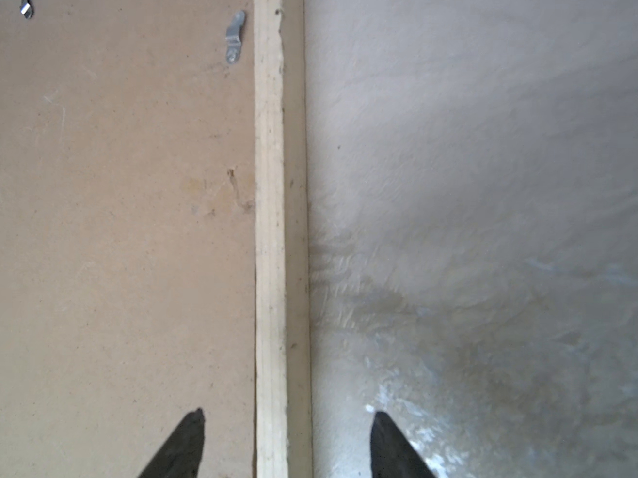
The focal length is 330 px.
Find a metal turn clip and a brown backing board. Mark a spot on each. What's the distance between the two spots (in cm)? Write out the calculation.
Metal turn clip: pixel (234, 38), depth ≈ 16.1 cm
Brown backing board: pixel (78, 239), depth ≈ 20.3 cm
Gap in the image plane ≈ 13.8 cm
Depth gap = 20.3 − 16.1 = 4.2 cm
Total distance = √(gap in the image plane² + depth gap²) = √(13.8² + 4.2²) = 14.4 cm
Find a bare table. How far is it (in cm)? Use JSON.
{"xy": [532, 163], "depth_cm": 10.5}
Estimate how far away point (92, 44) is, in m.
0.214
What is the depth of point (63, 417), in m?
0.196
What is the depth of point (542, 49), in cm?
10.5
